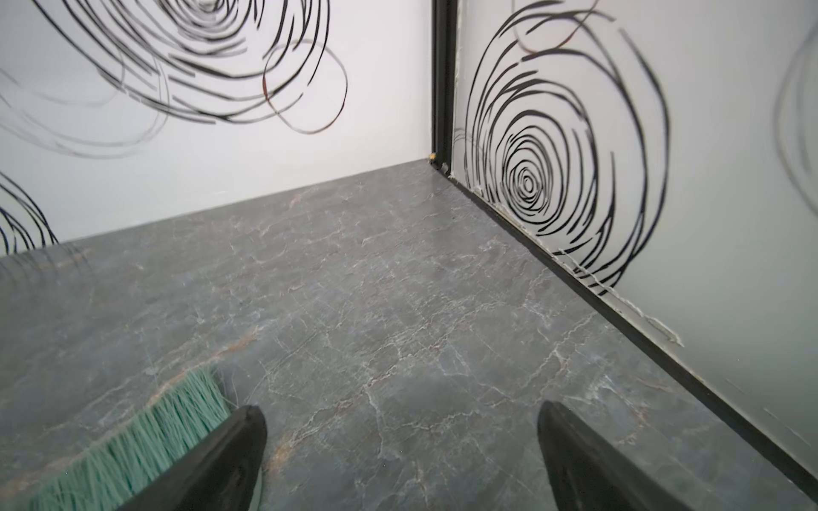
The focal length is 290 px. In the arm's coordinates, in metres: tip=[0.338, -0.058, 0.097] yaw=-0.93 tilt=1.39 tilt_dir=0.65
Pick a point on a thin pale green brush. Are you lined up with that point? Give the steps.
Thin pale green brush: pixel (117, 467)
Going straight down, the gripper lands at: (412, 506)
Error right in the image ≈ -0.182 m
Error up in the image ≈ 0.024 m
Image right, in the arm's axes = (cos(yaw), sin(yaw)) = (cos(-0.93), sin(-0.93)) = (0.598, -0.802)
Image up, in the arm's axes = (-sin(yaw), cos(yaw)) = (0.802, 0.598)
Move = error right * image right + error up * image up = -0.182 * (0.598, -0.802) + 0.024 * (0.802, 0.598) = (-0.090, 0.160) m
Target = tip + move = (0.338, -0.058) + (-0.090, 0.160) = (0.248, 0.102) m
Length of the move = sqrt((-0.090)^2 + 0.160^2) = 0.184 m
Lined up (within 0.02 m)? 0.184 >= 0.02, so no
